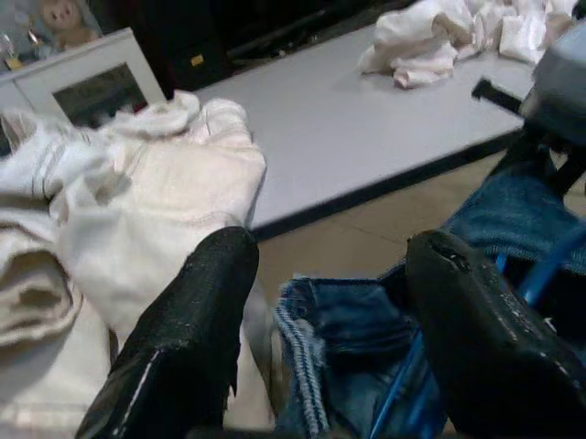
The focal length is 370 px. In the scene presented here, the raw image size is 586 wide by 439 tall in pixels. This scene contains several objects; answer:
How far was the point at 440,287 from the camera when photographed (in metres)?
0.077

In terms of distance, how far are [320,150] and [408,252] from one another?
0.895 ft

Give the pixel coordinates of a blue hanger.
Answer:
(396,386)

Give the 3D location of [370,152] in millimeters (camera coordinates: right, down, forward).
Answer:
(66, -61, 327)

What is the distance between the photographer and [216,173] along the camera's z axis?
12.82 inches

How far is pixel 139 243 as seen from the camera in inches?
9.14

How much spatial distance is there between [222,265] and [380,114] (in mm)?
351

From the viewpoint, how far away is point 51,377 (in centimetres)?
24.6

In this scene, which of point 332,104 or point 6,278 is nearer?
point 6,278

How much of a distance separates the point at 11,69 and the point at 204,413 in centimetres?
147.8

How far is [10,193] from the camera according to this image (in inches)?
10.26

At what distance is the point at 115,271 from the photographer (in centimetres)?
22.6

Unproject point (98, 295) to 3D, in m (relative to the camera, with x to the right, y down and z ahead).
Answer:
(-0.123, 0.046, 0.230)

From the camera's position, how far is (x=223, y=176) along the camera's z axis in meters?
0.325

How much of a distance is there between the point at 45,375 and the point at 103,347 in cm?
3.8

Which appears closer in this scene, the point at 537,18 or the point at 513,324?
the point at 513,324

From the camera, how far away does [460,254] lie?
0.078m

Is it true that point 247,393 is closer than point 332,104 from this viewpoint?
Yes
